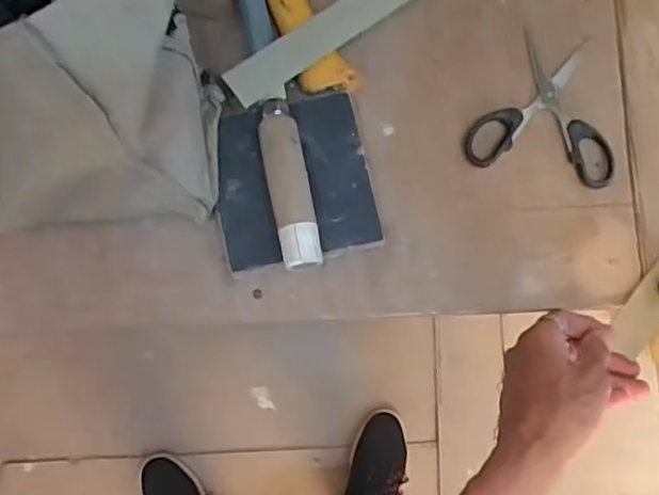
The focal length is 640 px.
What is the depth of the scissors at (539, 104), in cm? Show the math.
Edge pixels: (580, 44), (581, 182)
Actual size across the line of sight ≈ 10.6 cm
Size in pixels = √((581 − 580)² + (182 − 44)²) = 138 px
Depth = focal length × actual size / size in pixels = 640 × 10.6 / 138 = 49.2 cm
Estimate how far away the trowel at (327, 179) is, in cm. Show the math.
Edge pixels: (248, 108), (280, 263)
Actual size across the line of sight ≈ 11.2 cm
Size in pixels = √((280 − 248)² + (263 − 108)²) = 158 px
Depth = focal length × actual size / size in pixels = 640 × 11.2 / 158 = 45.4 cm
